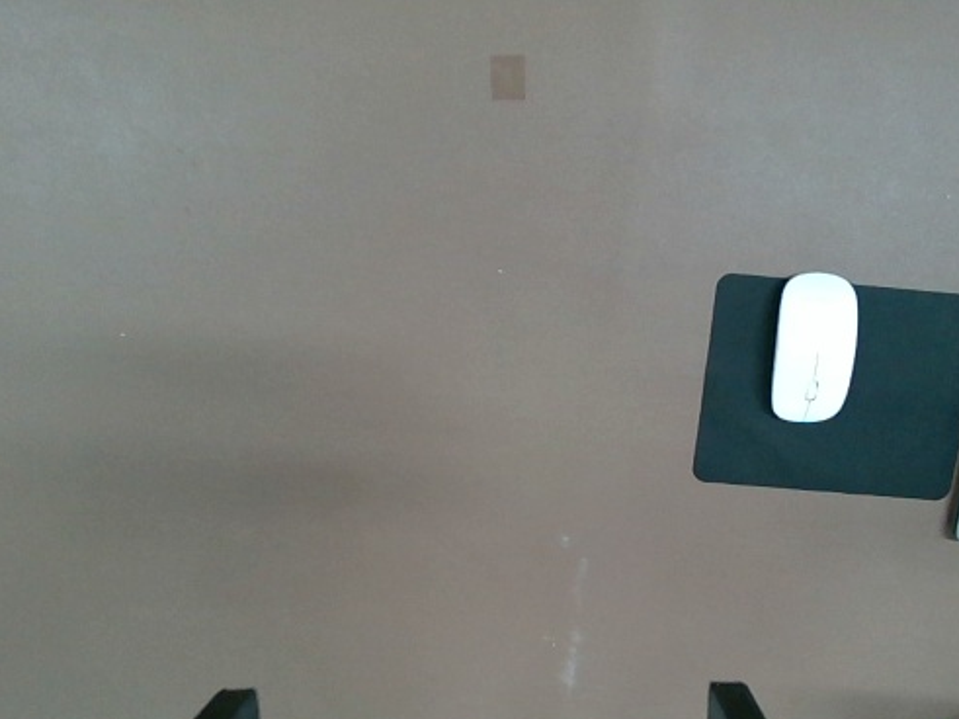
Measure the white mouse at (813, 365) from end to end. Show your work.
True size ≈ 10.8 cm
Endpoints: (809, 420), (822, 274)
Size in pixels = sqrt((822 - 809)^2 + (420 - 274)^2) = 147 px
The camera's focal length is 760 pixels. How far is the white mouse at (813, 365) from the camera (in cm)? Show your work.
Depth = focal length * true size / size in pixels = 760 * 10.8 / 147 = 55.8 cm
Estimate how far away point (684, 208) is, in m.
0.55
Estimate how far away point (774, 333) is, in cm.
57.4
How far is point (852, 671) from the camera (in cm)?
63.8
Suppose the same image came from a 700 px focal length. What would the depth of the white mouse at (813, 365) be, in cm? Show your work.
Depth = focal length * true size / size in pixels = 700 * 10.8 / 147 = 51.4 cm
